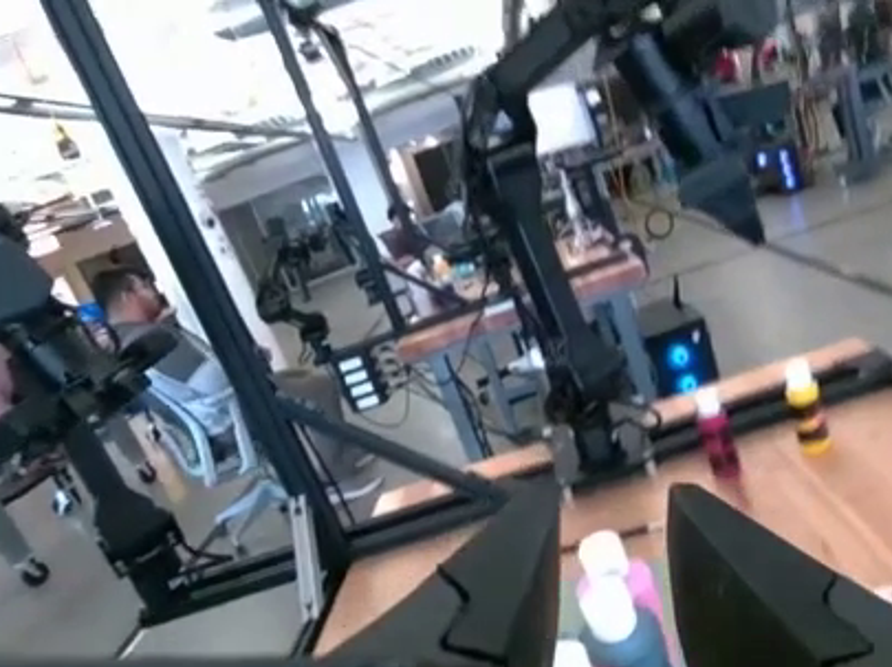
- How far must the arm move sideways so the gripper is aligned with the blue bottle at pixel <624, 637>?
- Approximately 2.8 cm to the right.
- Camera-to-blue bottle at pixel <624, 637> range?
- 38.9 cm or so.
- Q: Based on the wrist camera image, which vertical direction must the end effector shift to point directly at the blue bottle at pixel <624, 637>?
- The gripper should go down.
